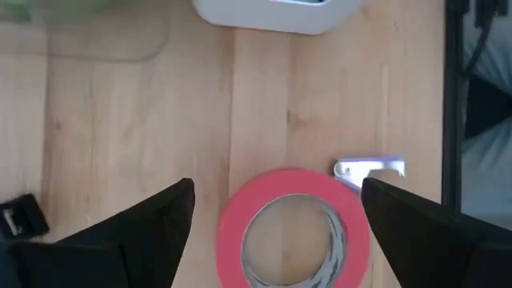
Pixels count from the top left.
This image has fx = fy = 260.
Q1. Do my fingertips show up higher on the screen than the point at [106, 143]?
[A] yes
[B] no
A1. B

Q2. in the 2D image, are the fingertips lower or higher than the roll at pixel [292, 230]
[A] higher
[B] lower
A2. A

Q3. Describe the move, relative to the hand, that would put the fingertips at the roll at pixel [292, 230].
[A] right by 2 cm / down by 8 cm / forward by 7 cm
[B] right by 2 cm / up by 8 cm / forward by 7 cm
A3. A

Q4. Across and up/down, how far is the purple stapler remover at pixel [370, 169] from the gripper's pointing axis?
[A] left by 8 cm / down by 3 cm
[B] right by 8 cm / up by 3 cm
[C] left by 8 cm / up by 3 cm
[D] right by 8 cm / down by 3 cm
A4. D

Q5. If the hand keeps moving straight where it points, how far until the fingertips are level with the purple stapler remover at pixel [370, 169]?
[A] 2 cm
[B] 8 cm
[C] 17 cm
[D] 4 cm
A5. B

